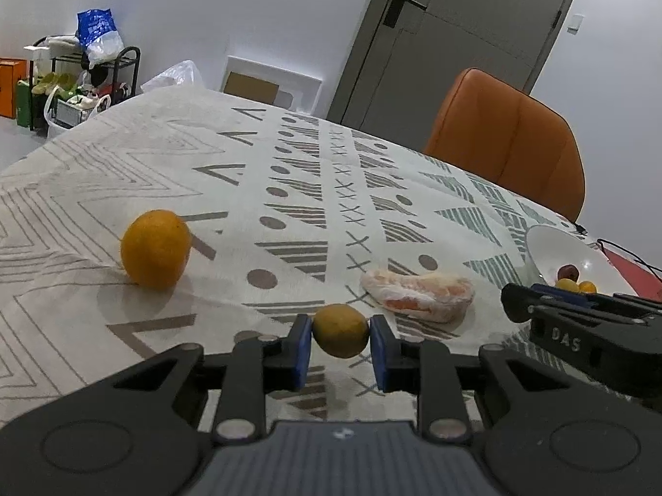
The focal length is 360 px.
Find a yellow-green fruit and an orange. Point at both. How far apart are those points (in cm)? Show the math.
Yellow-green fruit: at (339, 326), depth: about 14.1 cm
Orange: at (157, 243), depth: about 16.0 cm
Offset across the image: about 9.4 cm
Depth offset = 16.0 - 14.1 = 1.9 cm
Distance = sqrt(offset across the image^2 + depth offset^2) = sqrt(9.4^2 + 1.9^2) = 9.6 cm
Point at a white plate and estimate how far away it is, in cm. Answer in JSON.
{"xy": [552, 247], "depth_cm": 35.1}
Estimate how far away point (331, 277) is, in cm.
23.5
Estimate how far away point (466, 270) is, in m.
0.29
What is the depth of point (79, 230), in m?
0.18
